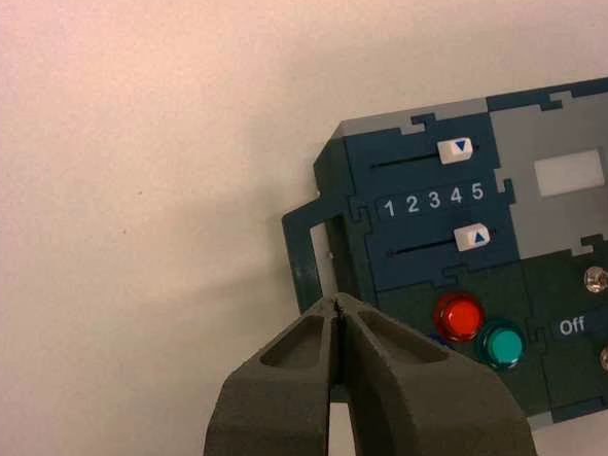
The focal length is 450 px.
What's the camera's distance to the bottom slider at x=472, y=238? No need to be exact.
274mm.
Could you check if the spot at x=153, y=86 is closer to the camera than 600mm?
Yes.
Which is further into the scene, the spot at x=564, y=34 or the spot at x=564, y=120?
The spot at x=564, y=34.
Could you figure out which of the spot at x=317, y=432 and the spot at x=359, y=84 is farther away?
The spot at x=359, y=84.
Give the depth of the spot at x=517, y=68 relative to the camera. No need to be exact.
391mm.
